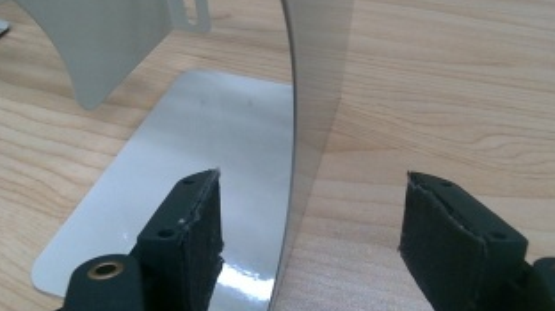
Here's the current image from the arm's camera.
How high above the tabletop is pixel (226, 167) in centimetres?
0.0
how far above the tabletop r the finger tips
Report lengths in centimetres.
3.2
